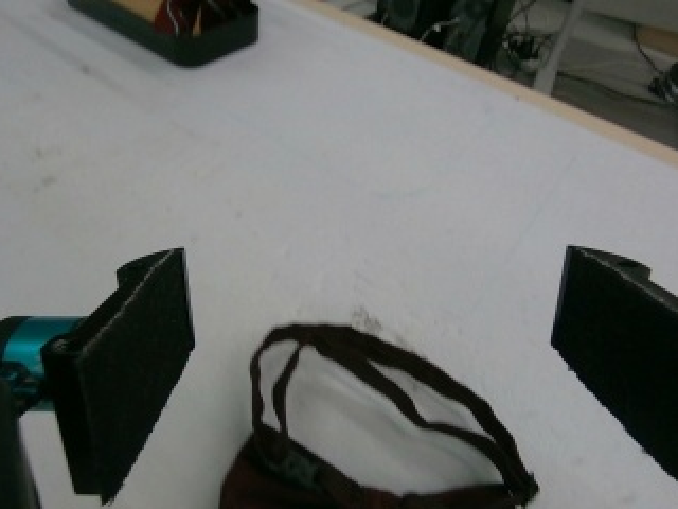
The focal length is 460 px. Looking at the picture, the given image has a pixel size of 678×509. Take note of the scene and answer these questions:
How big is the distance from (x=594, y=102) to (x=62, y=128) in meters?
1.95

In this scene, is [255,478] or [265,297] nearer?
[255,478]

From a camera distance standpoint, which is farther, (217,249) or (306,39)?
(306,39)

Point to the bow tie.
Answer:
(384,446)

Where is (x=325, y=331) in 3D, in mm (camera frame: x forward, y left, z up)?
(242, 7, -41)

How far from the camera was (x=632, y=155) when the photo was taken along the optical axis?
38.6 cm

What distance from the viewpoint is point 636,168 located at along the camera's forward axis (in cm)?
37.5

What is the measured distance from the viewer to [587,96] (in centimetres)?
182.2

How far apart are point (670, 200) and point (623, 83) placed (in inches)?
76.64

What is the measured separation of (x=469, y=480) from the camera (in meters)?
0.20

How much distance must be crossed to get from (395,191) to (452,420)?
6.34 inches

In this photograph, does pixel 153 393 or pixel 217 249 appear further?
pixel 217 249

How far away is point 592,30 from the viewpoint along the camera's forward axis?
7.441ft

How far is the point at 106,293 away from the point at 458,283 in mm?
199

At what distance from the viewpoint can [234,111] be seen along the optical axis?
366mm

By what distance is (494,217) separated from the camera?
0.32 metres

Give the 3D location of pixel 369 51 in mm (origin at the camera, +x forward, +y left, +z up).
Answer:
(458, -30, 201)

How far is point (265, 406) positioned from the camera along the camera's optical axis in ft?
0.71
